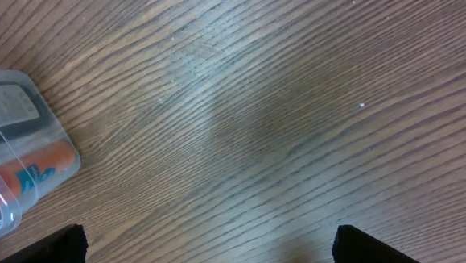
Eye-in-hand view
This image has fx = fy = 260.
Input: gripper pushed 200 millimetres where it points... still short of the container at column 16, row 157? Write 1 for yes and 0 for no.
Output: 0
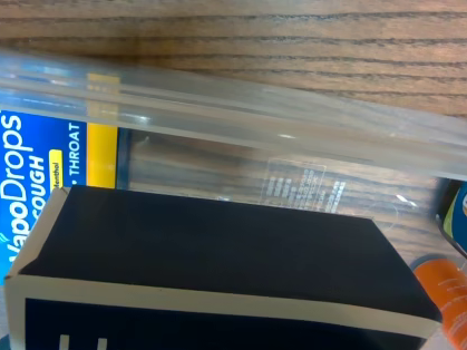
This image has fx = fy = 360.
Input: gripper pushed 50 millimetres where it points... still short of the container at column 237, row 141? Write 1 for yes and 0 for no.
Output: 1
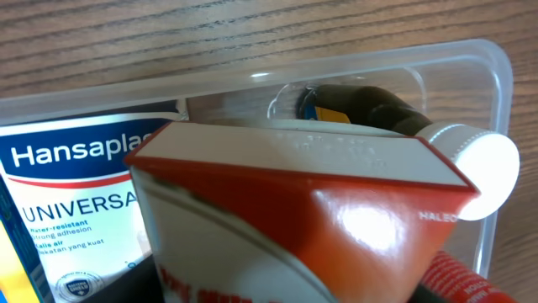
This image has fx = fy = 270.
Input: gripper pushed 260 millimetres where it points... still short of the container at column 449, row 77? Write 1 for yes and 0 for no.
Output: 0
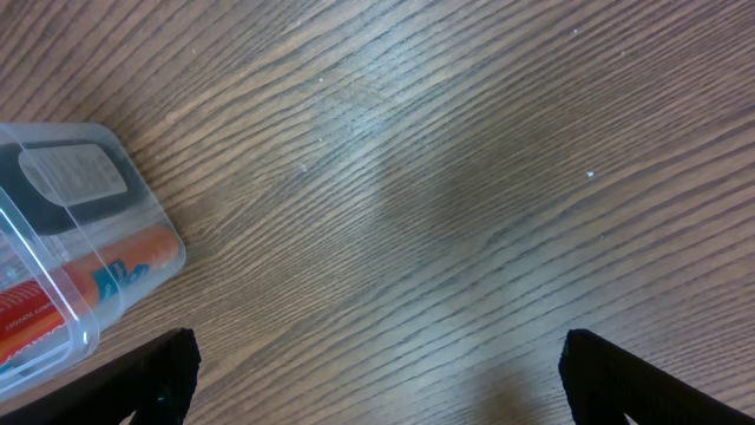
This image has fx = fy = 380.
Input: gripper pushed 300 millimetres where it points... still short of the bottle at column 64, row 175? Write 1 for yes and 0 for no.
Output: 0
